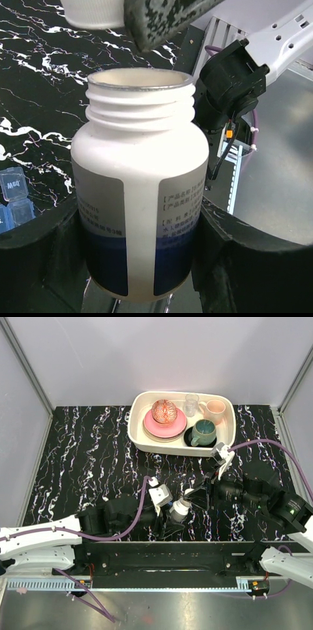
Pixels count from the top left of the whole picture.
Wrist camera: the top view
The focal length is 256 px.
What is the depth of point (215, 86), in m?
0.343
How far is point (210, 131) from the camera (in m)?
0.435
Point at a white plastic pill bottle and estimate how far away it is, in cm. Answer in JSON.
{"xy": [141, 189], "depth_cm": 7.7}
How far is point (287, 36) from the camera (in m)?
0.304
